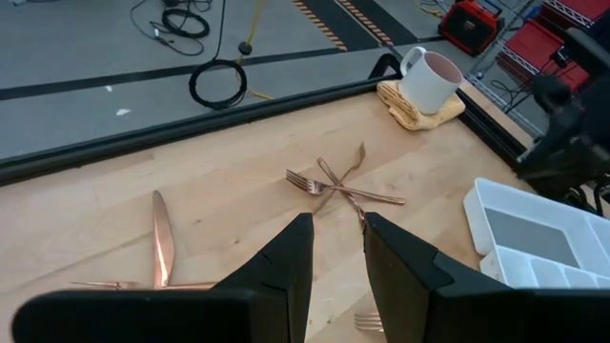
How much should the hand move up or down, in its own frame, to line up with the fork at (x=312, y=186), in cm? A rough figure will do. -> The gripper should go 11 cm down.
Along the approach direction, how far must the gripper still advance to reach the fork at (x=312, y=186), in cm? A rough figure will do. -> 32 cm in the pointing direction.
